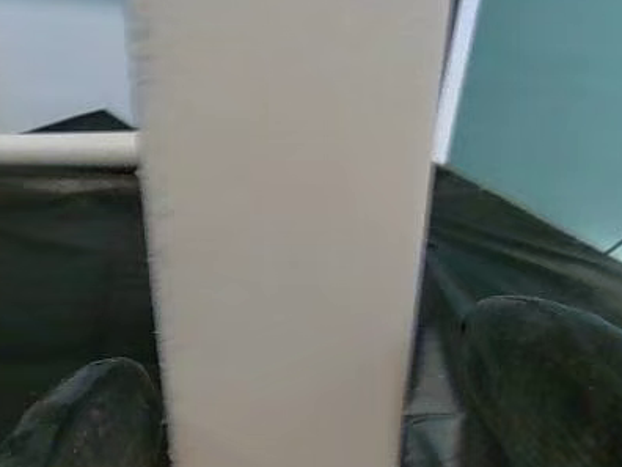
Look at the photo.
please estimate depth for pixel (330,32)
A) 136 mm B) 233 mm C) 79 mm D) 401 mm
C
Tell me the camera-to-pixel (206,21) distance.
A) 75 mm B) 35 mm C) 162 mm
A
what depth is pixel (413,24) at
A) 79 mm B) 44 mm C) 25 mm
A
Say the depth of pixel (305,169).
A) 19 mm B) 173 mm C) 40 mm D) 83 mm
D
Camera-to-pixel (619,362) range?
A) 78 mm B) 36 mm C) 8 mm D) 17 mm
A
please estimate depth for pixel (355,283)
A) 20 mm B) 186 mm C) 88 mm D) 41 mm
C
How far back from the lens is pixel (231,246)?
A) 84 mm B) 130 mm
A
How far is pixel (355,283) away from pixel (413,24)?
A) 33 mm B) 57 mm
A
